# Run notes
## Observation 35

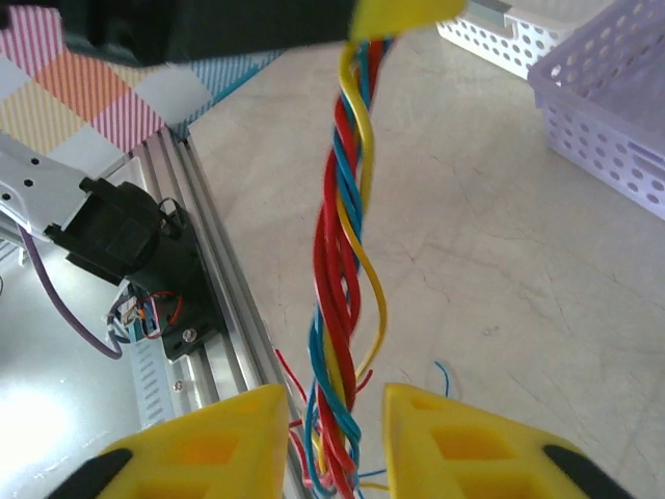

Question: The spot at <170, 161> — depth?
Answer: 60.5 cm

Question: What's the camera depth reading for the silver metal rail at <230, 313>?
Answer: 41.3 cm

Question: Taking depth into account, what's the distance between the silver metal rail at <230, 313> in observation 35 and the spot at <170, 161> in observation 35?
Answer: 30.6 cm

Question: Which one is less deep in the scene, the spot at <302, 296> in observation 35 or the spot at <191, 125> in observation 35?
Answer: the spot at <302, 296> in observation 35

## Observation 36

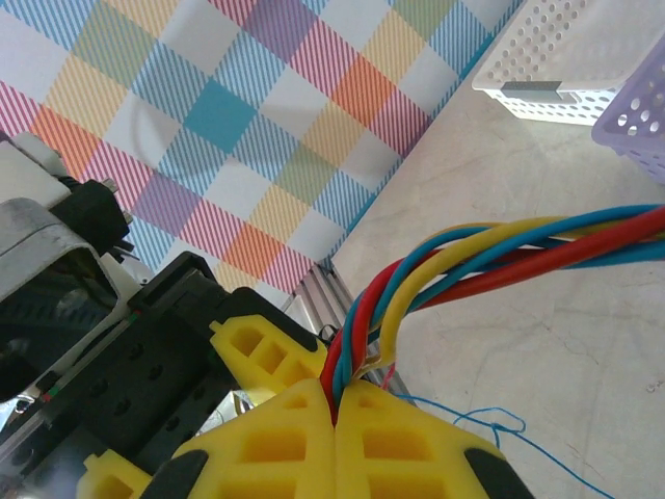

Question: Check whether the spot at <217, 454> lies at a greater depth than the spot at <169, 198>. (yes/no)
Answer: no

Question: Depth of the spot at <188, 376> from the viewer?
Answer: 16.7 cm

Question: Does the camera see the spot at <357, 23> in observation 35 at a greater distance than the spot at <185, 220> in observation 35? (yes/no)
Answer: no

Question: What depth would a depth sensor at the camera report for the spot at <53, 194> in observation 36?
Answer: 10.8 cm

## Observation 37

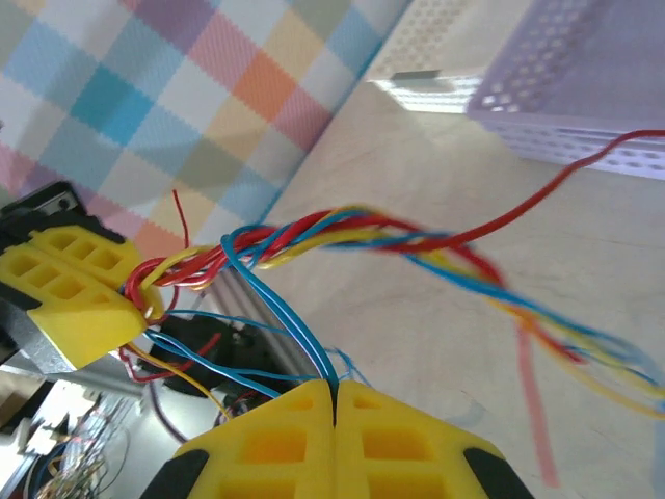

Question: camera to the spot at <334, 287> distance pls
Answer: 51.6 cm

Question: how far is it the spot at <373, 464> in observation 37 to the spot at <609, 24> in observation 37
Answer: 49.6 cm

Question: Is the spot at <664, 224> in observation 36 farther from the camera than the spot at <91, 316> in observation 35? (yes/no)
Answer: no

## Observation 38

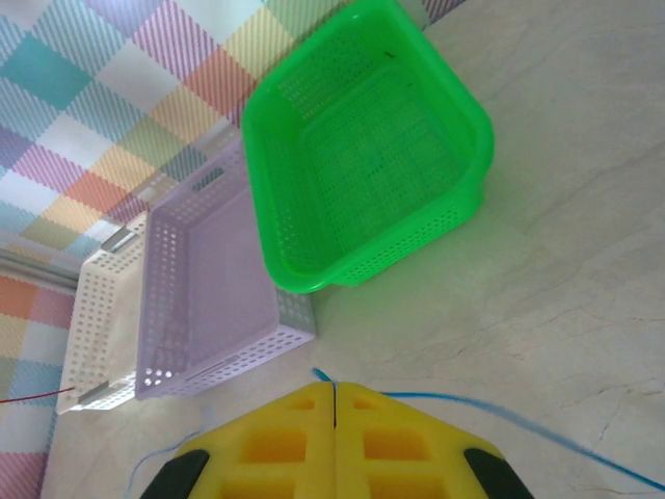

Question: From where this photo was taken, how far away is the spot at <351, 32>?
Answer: 56.0 cm

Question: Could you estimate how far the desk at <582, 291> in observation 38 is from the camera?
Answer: 34.6 cm

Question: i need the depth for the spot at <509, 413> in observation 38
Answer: 34.4 cm

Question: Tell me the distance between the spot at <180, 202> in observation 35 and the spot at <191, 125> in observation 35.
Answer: 15.4 cm

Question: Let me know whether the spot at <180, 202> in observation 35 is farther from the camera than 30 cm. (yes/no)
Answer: yes

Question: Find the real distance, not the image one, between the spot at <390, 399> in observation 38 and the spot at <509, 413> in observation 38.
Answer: 31.6 cm

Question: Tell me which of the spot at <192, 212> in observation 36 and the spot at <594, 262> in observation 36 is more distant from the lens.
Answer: the spot at <192, 212> in observation 36

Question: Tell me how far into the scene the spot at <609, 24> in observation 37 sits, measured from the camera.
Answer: 39.4 cm

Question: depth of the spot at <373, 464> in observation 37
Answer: 6.0 cm

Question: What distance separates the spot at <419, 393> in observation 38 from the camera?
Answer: 39.5 cm

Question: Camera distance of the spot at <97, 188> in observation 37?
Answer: 64.9 cm

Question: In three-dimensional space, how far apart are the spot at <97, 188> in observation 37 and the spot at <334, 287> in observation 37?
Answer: 42.5 cm

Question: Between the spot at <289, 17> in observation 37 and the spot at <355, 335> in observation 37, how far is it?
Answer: 55.5 cm

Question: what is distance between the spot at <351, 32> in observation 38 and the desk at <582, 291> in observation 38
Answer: 43.9 cm

